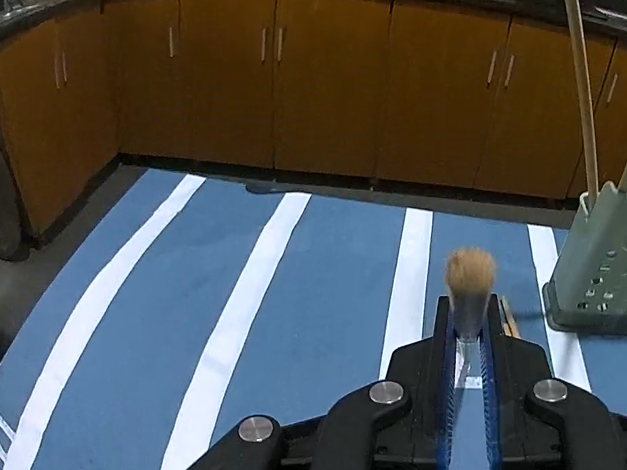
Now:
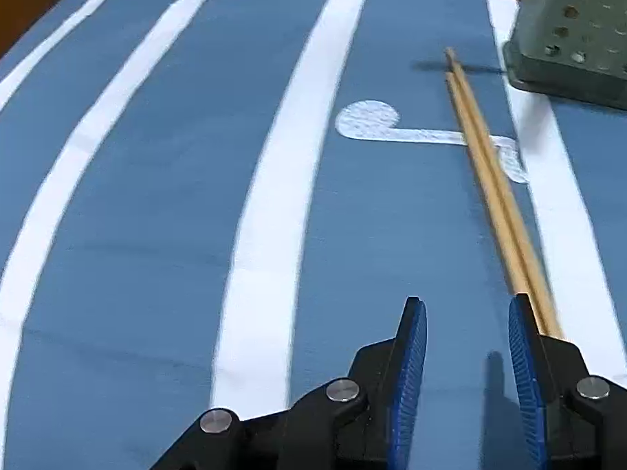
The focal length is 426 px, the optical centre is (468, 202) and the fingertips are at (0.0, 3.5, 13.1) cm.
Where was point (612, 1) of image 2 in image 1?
out of view
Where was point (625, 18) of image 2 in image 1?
out of view
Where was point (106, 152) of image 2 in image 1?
[239, 381]
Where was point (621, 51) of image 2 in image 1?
out of view
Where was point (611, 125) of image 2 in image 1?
[625, 353]
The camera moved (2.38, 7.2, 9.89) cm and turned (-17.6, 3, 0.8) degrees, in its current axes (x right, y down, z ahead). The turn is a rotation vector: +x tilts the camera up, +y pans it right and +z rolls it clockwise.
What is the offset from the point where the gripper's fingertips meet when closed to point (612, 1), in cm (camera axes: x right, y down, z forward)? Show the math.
In image 1: out of view, so can't triangulate
Estimated depth ≈ 22.1 cm
Right of the camera ≈ 8.6 cm
Down from the camera ≈ -11.8 cm
From the fingertips = (right, down, depth) − fingertips = (8.6, -11.8, 22.1) − (0.0, 3.5, 13.1) = (8.6, -15.3, 9.0) cm
Would the fingertips close on that exact spot? no
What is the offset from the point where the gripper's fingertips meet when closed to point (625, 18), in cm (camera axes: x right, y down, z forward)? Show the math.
In image 1: out of view, so can't triangulate
Estimated depth ≈ 22.9 cm
Right of the camera ≈ 9.6 cm
Down from the camera ≈ -11.2 cm
From the fingertips = (right, down, depth) − fingertips = (9.6, -11.2, 22.9) − (0.0, 3.5, 13.1) = (9.6, -14.7, 9.8) cm
Would the fingertips close on that exact spot? no
